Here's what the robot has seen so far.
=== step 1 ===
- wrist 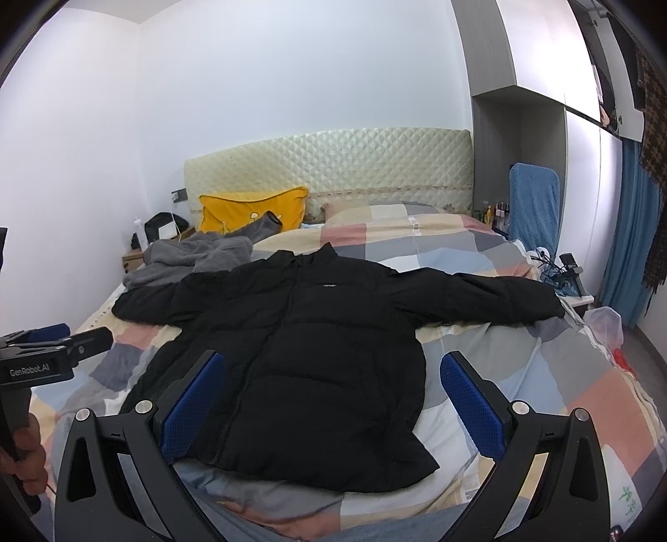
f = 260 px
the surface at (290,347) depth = 43.7 centimetres.
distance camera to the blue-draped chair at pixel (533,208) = 90.1 centimetres.
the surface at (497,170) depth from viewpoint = 121.9 centimetres.
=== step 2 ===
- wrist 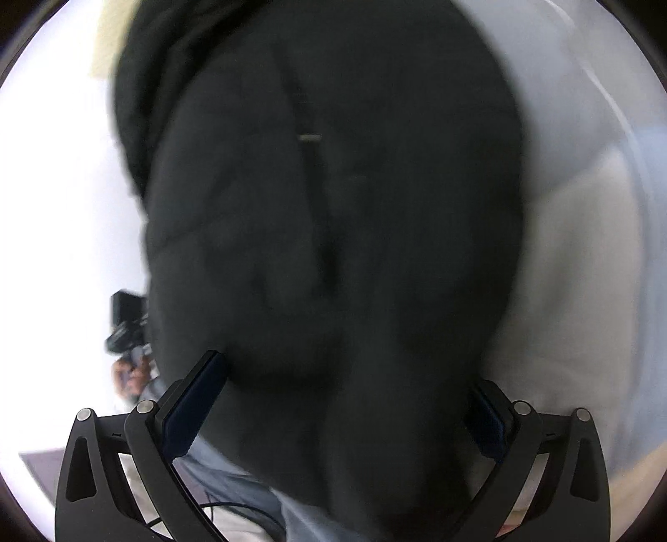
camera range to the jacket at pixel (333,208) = 10.1 centimetres.
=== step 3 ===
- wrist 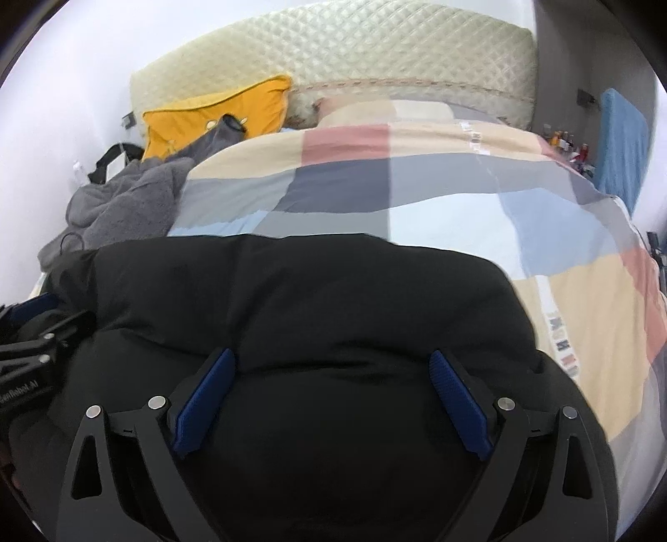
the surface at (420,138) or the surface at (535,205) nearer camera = The surface at (535,205).
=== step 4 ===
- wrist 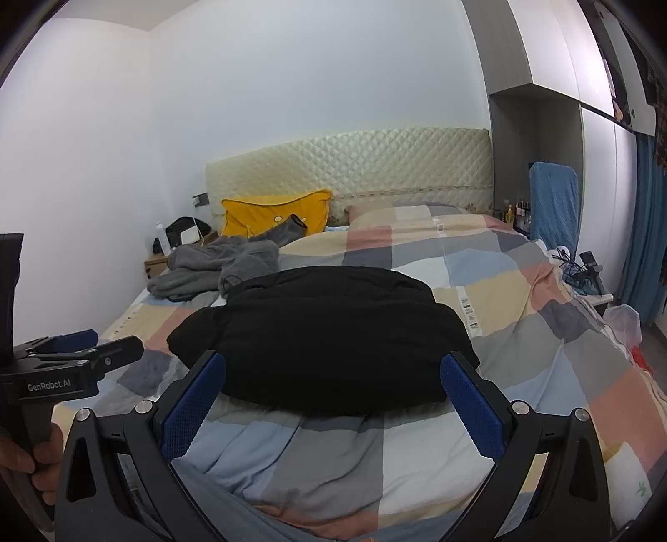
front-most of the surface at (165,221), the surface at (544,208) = The surface at (544,208).
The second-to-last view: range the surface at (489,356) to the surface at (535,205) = 35.4 centimetres.
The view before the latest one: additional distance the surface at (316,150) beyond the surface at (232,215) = 8.0 centimetres.
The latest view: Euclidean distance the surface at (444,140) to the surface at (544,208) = 64.4 centimetres.
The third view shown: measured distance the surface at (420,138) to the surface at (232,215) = 41.7 centimetres.
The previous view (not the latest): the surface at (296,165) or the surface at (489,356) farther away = The surface at (296,165).
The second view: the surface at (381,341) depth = 8.7 centimetres.
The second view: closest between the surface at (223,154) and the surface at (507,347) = The surface at (507,347).
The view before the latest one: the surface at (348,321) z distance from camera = 11.3 centimetres.
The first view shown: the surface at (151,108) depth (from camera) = 119.5 centimetres.
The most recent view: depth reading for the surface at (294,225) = 118.6 centimetres.
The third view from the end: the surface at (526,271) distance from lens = 7.8 centimetres.
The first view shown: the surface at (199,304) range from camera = 65.0 centimetres.
